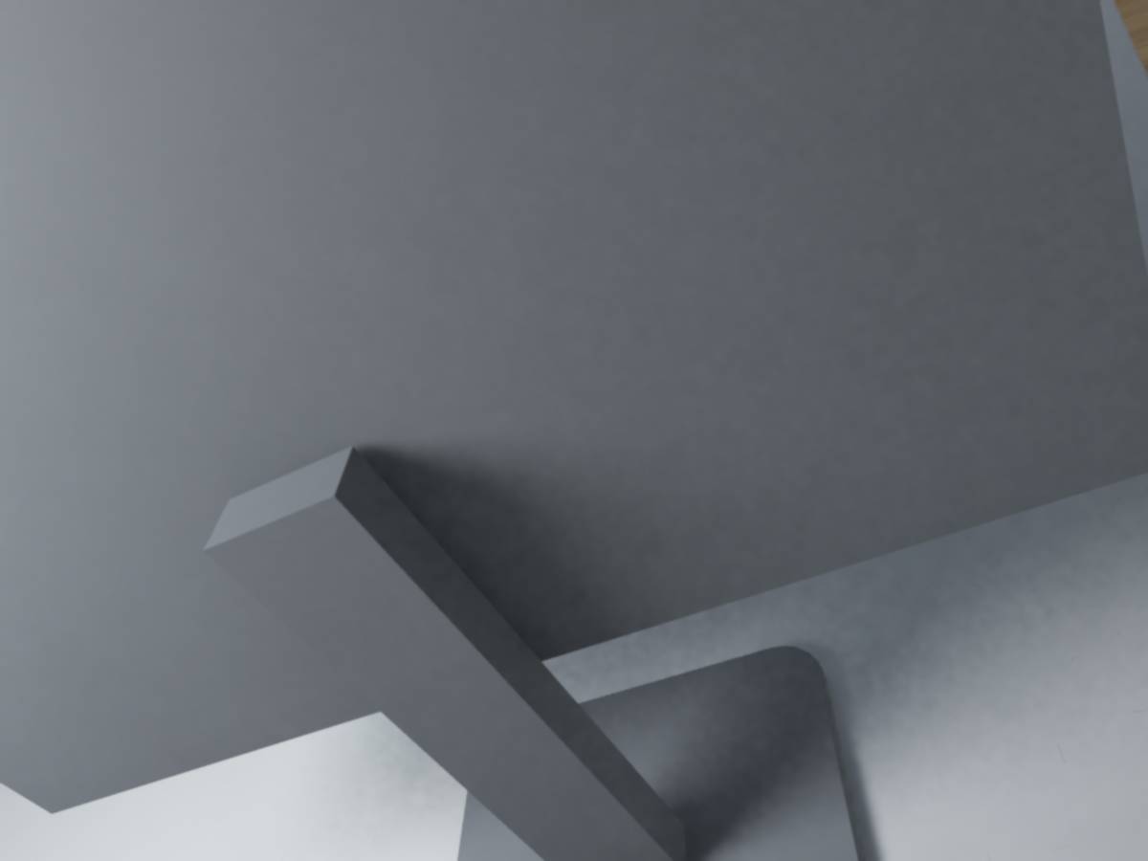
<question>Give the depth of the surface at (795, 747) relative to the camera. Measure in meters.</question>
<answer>0.442 meters.</answer>
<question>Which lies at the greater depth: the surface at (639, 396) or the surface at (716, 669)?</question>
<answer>The surface at (716, 669).</answer>
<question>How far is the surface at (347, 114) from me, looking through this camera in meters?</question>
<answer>0.232 meters.</answer>
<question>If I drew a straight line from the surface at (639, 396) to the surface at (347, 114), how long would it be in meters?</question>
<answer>0.119 meters.</answer>
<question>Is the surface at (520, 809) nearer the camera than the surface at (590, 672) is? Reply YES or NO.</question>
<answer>YES.</answer>
